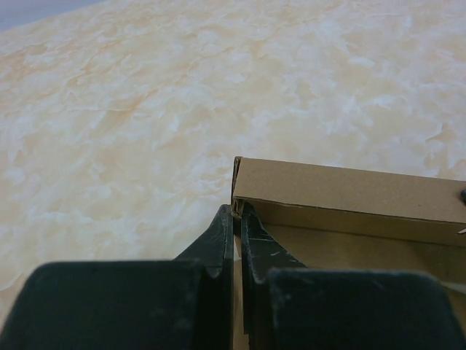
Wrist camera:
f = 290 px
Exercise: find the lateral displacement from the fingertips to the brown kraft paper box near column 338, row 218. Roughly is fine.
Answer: 54 millimetres to the right
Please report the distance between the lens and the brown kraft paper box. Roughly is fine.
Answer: About 151 millimetres
